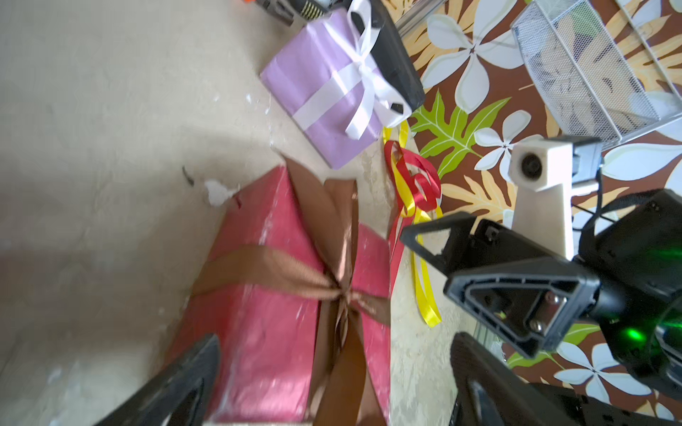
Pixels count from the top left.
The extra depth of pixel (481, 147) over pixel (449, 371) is 198 mm.
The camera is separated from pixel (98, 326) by 129 mm.
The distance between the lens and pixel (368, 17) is 294 mm.
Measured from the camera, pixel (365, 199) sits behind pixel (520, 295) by 198 mm.
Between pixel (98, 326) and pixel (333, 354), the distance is 129 mm.
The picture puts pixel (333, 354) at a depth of 141 mm.
